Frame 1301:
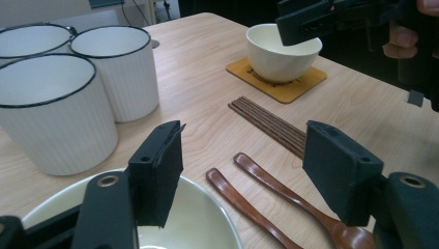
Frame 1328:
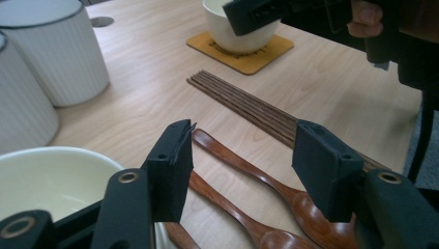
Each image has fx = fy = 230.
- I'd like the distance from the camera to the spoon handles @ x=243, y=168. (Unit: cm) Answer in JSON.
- {"estimate_cm": 21.1}
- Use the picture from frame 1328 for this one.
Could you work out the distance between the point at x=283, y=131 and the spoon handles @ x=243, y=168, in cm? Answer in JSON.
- {"estimate_cm": 6.8}
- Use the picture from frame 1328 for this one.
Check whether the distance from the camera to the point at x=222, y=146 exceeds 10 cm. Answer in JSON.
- {"estimate": true}
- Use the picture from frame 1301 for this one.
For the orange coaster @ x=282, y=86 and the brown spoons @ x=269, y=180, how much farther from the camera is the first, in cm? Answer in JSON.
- {"estimate_cm": 13.5}
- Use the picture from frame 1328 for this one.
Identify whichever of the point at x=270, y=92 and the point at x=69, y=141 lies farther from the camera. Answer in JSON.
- {"estimate": "point at x=270, y=92"}
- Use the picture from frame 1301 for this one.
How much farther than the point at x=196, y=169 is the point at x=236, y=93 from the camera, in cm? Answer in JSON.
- {"estimate_cm": 10.8}
